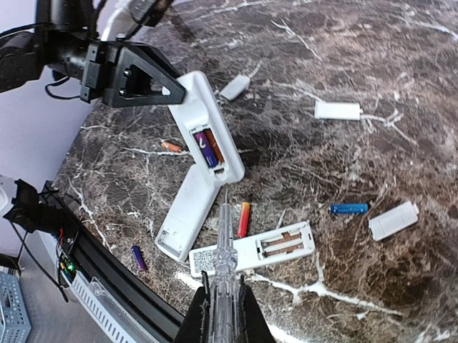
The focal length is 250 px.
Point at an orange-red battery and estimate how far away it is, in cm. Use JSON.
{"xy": [242, 231], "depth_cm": 28.6}
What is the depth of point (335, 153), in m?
0.28
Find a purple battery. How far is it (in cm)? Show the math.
Pixel: (204, 144)
Endpoints: (198, 133), (214, 166)
Size in pixels = √((214 − 198)² + (166 − 133)²) = 37 px
Physical size ≈ 4.1 cm
Distance from the camera = focal length × physical size / size in pixels = 250 × 4.1 / 37 = 27.7 cm
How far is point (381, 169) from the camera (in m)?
0.24
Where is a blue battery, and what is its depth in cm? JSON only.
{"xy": [338, 209], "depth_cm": 24.5}
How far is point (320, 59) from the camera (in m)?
0.34
